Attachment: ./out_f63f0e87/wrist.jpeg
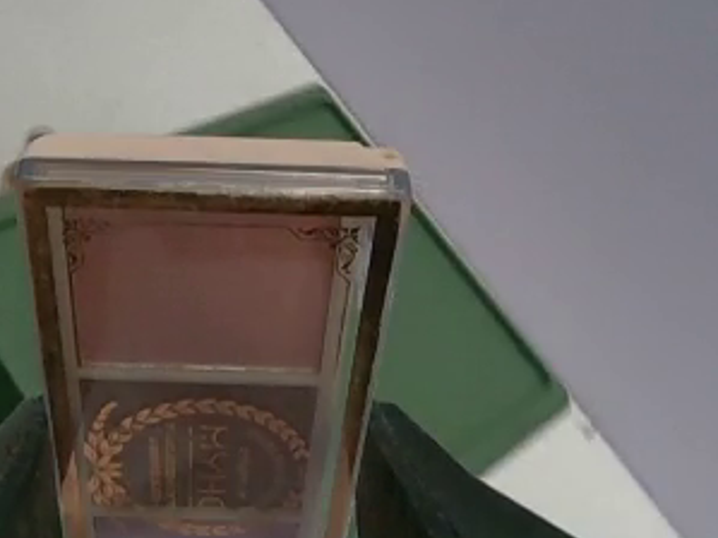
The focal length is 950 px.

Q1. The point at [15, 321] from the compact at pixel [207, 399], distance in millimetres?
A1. 216 millimeters

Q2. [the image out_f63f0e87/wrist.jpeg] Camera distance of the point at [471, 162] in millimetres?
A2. 701 millimeters

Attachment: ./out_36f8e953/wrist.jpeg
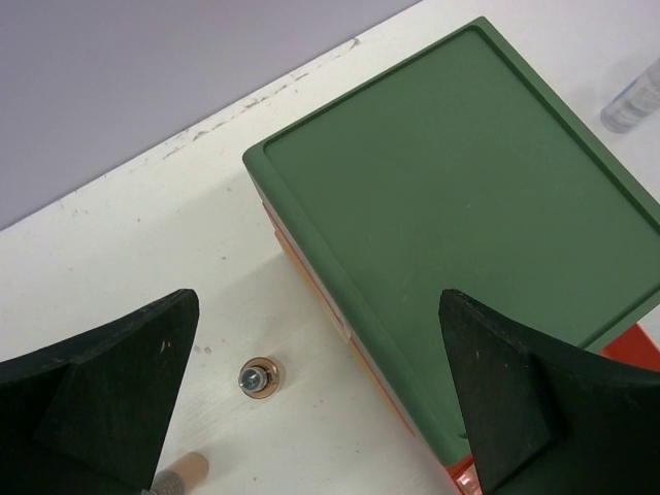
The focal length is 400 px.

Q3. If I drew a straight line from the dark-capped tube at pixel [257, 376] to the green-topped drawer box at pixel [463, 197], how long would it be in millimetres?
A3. 208 millimeters

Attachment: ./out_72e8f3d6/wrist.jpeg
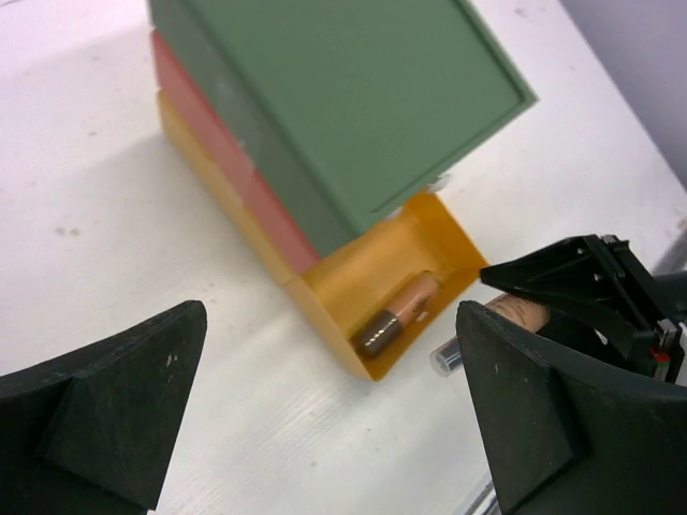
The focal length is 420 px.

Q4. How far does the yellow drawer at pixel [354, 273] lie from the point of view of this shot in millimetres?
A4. 460 millimeters

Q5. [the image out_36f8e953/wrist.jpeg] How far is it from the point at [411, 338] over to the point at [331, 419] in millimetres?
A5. 231 millimeters

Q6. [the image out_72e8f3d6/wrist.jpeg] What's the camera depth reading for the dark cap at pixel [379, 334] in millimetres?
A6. 429 millimeters

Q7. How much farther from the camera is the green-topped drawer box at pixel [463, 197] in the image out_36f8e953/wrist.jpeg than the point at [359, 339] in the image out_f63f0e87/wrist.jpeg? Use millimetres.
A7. 104 millimeters

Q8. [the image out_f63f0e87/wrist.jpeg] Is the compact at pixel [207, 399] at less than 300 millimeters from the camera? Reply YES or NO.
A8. YES

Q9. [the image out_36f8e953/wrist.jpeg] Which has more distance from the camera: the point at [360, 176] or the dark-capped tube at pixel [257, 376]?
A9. the dark-capped tube at pixel [257, 376]

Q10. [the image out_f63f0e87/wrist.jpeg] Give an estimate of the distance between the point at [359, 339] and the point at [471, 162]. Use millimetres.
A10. 591 millimeters

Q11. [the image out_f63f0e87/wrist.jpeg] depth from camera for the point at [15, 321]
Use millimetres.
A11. 316 millimeters

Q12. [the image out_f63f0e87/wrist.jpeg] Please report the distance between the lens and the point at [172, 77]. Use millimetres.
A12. 701 millimeters

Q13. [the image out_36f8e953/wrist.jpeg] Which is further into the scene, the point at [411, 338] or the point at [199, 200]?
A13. the point at [199, 200]

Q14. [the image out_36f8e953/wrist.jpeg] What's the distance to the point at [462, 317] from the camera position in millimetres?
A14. 124 millimeters

